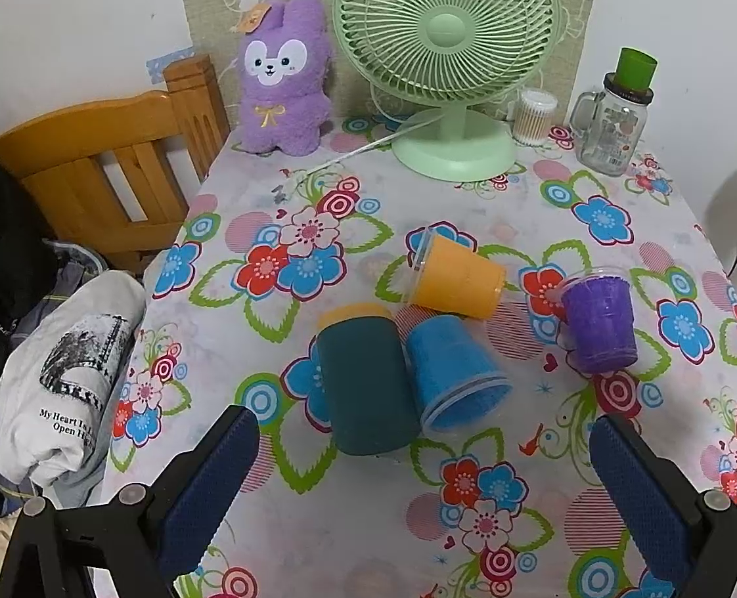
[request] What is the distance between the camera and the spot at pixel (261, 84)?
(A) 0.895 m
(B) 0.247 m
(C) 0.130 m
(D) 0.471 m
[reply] D
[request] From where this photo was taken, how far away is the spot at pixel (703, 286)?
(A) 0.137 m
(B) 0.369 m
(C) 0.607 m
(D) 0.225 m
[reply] B
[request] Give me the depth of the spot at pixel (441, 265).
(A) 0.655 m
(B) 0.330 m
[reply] B
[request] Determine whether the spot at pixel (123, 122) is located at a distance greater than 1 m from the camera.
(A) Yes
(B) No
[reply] B
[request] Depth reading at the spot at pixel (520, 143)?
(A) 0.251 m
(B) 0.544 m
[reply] B
